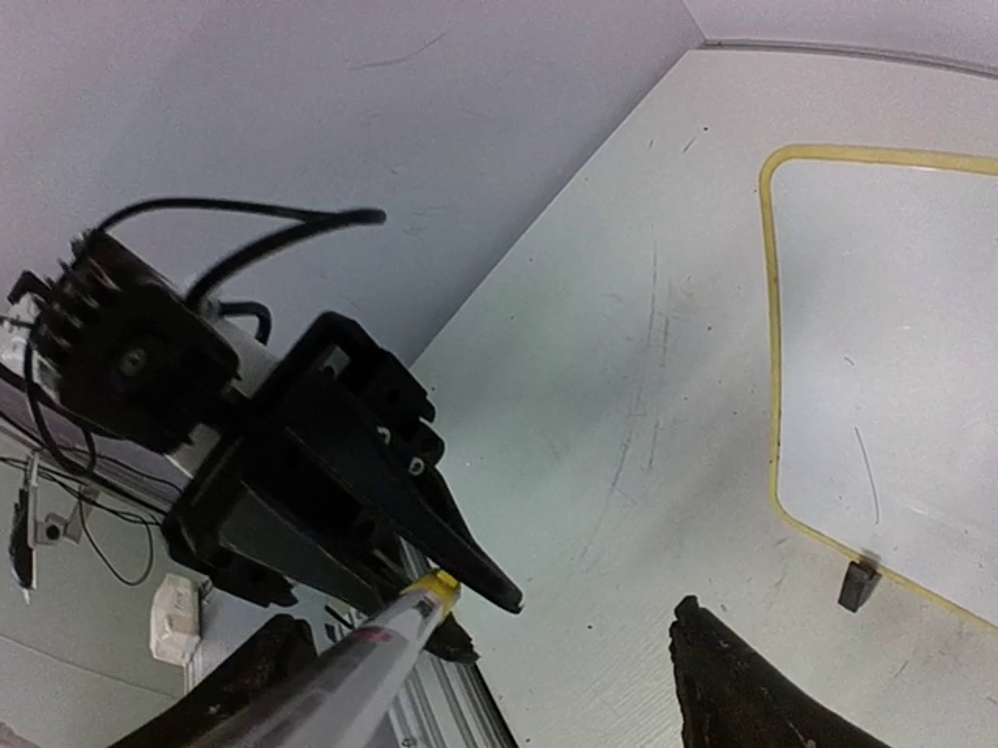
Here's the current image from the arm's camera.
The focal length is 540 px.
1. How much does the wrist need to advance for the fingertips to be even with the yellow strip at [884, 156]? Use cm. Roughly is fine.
Approximately 10 centimetres
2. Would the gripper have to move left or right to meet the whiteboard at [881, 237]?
Right
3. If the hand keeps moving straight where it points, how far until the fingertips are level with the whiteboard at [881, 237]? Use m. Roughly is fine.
Approximately 0.11 metres
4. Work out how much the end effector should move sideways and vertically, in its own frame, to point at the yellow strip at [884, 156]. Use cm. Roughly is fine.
Right by 14 centimetres, up by 9 centimetres
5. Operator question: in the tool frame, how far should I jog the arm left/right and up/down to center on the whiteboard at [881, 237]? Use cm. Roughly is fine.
Right by 15 centimetres, up by 6 centimetres
